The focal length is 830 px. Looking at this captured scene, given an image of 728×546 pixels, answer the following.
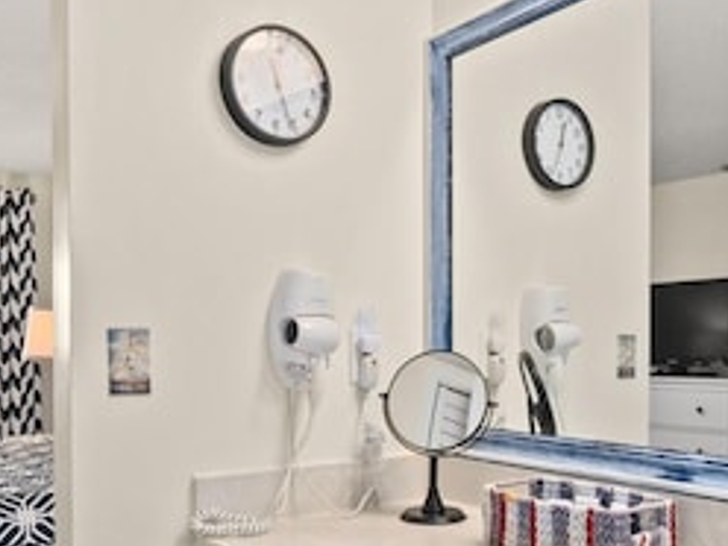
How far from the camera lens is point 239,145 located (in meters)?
1.77

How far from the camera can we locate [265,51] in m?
1.80

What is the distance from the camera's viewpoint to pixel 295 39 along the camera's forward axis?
1.85 meters

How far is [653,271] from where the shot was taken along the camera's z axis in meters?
1.54

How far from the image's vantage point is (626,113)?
1.65 m

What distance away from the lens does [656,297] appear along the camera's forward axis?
60.3 inches

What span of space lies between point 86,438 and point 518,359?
0.91 meters

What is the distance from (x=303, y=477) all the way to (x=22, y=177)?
4.73 meters

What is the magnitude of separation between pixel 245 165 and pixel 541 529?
0.95 metres

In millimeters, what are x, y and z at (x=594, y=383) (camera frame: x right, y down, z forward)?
(473, 229, 1651)

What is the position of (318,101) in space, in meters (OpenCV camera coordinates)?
(-0.09, -0.37, 1.87)

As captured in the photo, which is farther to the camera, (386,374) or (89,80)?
(386,374)

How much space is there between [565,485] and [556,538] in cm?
17

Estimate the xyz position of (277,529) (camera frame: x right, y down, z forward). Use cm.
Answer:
(-17, 53, 164)

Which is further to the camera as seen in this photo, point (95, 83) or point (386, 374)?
point (386, 374)

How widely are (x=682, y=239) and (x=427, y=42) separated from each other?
869mm

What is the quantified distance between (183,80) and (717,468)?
1244 millimetres

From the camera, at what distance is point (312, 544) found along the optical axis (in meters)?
1.51

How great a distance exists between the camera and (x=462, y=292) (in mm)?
1934

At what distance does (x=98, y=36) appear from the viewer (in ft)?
5.29
